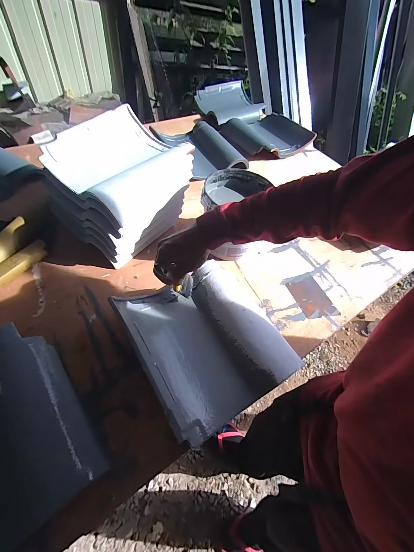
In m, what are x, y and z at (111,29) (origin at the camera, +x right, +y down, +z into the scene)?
(-0.586, -1.510, 1.426)

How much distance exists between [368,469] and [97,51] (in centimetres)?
218.6

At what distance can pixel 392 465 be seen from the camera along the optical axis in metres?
0.235

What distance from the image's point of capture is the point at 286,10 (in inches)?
50.63

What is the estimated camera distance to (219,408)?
1.457 ft

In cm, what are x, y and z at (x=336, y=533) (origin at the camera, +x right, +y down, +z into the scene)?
(20.7, 41.0, 37.1)

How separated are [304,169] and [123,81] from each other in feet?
4.580

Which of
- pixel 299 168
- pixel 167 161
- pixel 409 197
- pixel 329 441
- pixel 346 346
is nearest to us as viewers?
pixel 409 197

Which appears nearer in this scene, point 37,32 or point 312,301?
point 312,301

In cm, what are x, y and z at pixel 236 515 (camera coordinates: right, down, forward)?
(11.6, 95.7, 93.1)

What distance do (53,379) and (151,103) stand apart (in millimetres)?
1993

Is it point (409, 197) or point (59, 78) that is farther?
point (59, 78)

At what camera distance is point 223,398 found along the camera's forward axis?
17.93 inches

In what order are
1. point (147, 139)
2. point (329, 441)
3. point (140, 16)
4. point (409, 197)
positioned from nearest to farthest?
point (409, 197), point (329, 441), point (147, 139), point (140, 16)

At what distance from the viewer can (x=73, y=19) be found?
4.393ft

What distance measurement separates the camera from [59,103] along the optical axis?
142.5 cm

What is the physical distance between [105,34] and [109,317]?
1842mm

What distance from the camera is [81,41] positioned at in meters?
1.393

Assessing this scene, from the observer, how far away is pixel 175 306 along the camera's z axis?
0.563 meters

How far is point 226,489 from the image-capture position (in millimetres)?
987

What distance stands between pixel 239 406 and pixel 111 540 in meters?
0.940

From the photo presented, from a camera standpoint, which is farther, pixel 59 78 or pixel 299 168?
pixel 59 78

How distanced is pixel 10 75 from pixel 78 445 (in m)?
1.850
